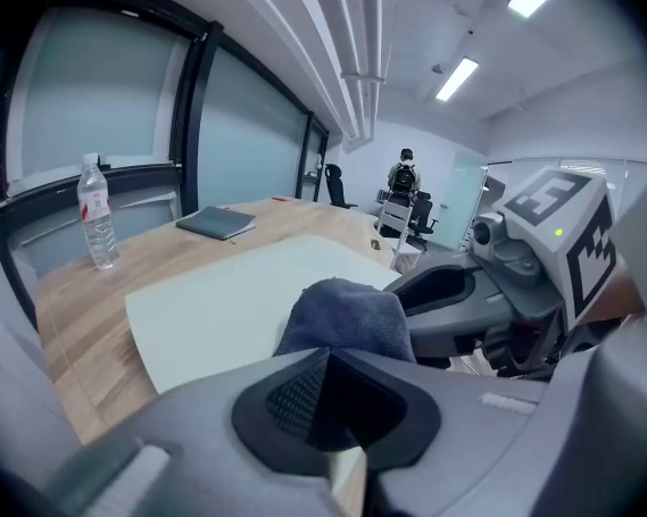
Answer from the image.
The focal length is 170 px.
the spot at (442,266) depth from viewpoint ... 13 cm
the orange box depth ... No orange box in this image
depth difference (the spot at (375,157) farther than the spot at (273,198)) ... 223 cm
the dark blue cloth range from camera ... 10 cm
